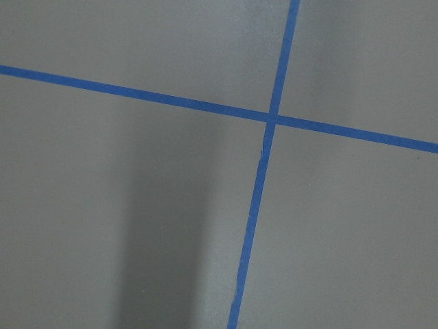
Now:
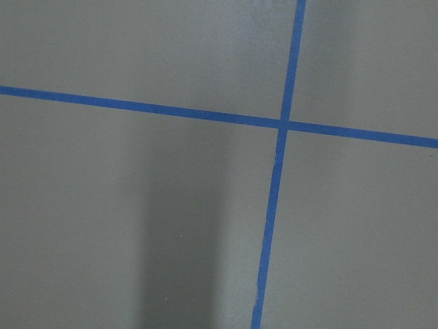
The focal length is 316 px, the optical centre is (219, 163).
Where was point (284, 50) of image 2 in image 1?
[277, 41]
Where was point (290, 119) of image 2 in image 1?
[279, 113]
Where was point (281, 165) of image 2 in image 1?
[267, 160]
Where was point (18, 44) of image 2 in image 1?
out of view
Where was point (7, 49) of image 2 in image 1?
out of view
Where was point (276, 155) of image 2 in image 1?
[263, 149]
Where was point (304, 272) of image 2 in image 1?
[284, 270]
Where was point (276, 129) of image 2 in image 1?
[264, 123]
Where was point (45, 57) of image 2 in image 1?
[28, 35]
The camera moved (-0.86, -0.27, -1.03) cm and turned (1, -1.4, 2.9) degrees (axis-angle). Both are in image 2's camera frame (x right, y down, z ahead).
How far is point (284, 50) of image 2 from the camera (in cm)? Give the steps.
Match in image 1: (277, 41)
Lens distortion: small
Without the rotation = (277, 41) rotated by (-1, 1.4, -2.9) degrees = (278, 44)
Disparity in x = 278 - 284 = -6 px, too small to triangulate
Depth by eye ~ 36.4 cm
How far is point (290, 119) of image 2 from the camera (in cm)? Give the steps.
Match in image 1: (279, 113)
Lens distortion: small
Without the rotation = (279, 113) rotated by (-1, 1.4, -2.9) degrees = (284, 115)
Disparity in x = 284 - 290 = -6 px, too small to triangulate
Depth by eye ~ 36.5 cm
